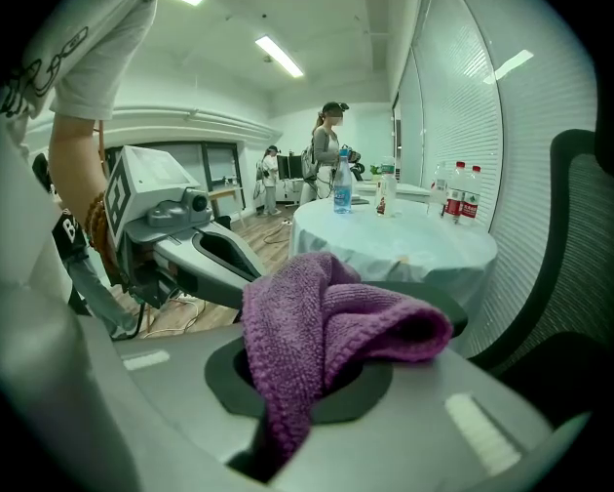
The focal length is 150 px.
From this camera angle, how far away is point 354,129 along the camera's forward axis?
3.312 m

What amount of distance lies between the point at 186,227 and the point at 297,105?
5.495 meters

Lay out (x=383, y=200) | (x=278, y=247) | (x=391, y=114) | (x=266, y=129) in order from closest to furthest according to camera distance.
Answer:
1. (x=383, y=200)
2. (x=278, y=247)
3. (x=391, y=114)
4. (x=266, y=129)

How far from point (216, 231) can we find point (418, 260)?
34.3cm

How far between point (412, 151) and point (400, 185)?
94.6 centimetres

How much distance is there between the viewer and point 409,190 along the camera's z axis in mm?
952

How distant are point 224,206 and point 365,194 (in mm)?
3493

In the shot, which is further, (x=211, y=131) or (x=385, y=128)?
(x=385, y=128)

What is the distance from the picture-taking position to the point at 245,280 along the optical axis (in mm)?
123

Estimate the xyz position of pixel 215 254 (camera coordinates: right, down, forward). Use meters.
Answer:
(-0.108, 0.010, 0.159)

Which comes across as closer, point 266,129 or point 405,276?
point 405,276

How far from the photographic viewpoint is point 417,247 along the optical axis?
0.296 metres

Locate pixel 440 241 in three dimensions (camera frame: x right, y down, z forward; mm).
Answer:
(352, -9, 314)

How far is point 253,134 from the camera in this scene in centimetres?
353.2

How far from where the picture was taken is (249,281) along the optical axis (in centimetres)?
12.6

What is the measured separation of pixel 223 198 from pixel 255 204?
113.0 centimetres

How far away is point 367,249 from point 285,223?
2.812 meters

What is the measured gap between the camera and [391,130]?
2925 millimetres

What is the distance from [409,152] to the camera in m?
1.698

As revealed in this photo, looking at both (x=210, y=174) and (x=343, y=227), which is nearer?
(x=343, y=227)

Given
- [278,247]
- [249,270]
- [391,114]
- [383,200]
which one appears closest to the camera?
[249,270]

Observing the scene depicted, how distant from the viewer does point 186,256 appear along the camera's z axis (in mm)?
105

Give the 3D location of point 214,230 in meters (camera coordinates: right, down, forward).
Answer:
(-0.110, -0.017, 0.158)
